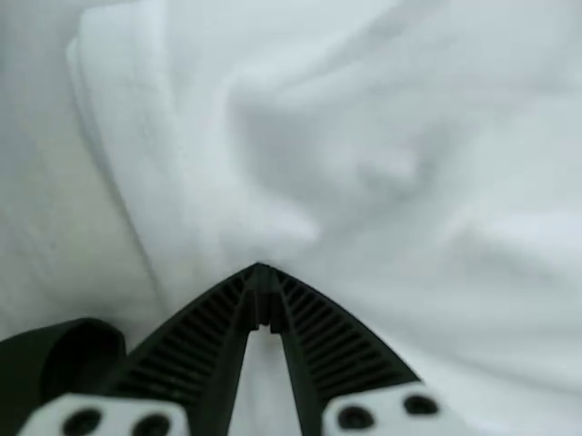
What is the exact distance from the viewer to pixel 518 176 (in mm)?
125

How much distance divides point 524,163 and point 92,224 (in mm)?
129

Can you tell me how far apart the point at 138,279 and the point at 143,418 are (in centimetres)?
5.1

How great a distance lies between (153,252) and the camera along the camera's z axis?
13.3 centimetres

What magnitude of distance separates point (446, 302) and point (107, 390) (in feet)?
0.38

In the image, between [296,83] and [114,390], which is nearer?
[114,390]

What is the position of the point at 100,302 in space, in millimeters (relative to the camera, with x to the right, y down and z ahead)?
(-58, 26, 125)

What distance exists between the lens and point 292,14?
11.4cm

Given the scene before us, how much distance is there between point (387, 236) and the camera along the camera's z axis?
0.15 metres

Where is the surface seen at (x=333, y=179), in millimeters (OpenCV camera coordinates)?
(13, -12, 126)

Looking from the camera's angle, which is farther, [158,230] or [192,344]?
[158,230]

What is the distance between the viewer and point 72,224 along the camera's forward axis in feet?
0.39

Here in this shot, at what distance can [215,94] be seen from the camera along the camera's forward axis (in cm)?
12.6

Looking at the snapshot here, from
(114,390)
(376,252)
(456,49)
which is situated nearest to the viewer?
(114,390)

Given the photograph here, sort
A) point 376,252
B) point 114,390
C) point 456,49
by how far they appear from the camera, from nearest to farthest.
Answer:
point 114,390 → point 456,49 → point 376,252

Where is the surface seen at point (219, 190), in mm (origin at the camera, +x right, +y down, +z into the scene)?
(-25, -10, 143)

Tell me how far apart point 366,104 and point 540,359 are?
0.10m

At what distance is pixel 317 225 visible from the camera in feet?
0.47

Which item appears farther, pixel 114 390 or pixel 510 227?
pixel 510 227

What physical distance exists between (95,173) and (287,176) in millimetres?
56

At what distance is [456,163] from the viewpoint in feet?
0.41

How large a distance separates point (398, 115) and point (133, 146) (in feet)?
0.28

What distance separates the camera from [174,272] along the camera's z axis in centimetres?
14.1
